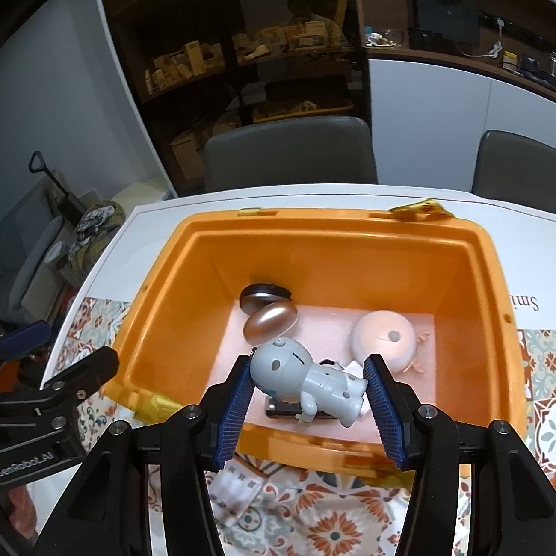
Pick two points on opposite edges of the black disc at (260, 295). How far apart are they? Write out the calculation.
True span ≈ 5.4 cm
Endpoints: (239, 303), (284, 287)
Span in the image = √((284 − 239)² + (303 − 287)²) = 48 px
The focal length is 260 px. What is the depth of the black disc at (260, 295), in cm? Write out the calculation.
Distance from the camera = focal length × true span ÷ span in the image = 260 × 5.4 ÷ 48 = 29.2 cm
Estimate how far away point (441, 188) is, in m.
0.827
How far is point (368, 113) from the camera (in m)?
0.660
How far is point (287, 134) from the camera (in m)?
0.476
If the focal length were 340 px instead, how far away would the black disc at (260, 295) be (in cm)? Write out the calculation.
Distance from the camera = focal length × true span ÷ span in the image = 340 × 5.4 ÷ 48 = 38.3 cm
